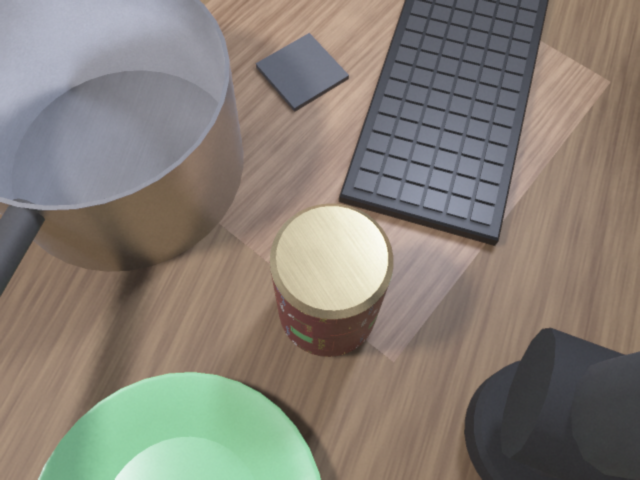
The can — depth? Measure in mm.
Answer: 345 millimeters.
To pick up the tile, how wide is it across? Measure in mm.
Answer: 61 millimeters.
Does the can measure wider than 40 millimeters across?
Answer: Yes.
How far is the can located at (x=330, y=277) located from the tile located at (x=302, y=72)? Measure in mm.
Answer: 254 millimeters.
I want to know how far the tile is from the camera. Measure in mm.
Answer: 531 millimeters.
